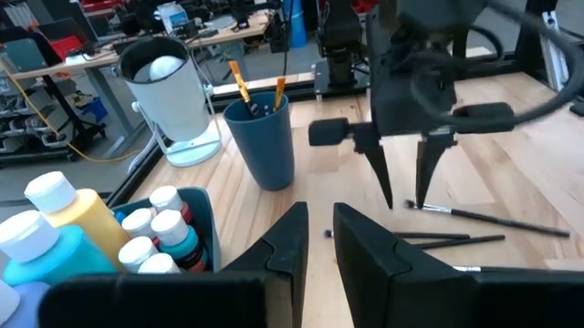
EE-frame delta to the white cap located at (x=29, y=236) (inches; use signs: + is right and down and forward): -7, +2, +3
